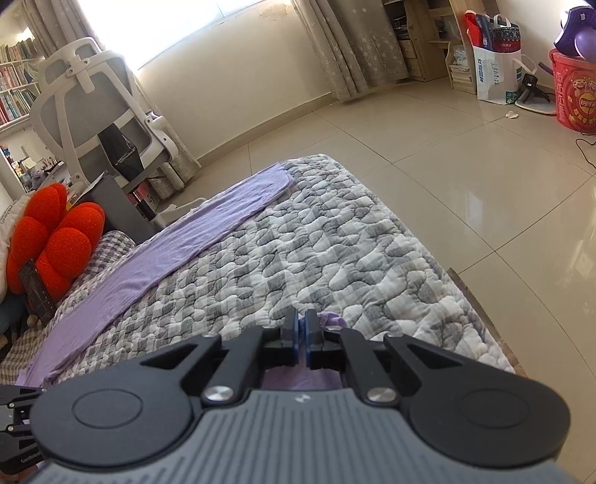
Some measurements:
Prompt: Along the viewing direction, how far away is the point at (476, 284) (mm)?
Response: 543 mm

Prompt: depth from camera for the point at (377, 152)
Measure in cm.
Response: 116.7 cm

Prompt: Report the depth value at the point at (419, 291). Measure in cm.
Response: 16.3 cm

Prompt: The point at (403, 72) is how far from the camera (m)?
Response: 1.751 m

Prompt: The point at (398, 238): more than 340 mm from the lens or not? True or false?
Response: false

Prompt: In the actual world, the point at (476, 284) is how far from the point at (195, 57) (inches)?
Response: 89.3 in

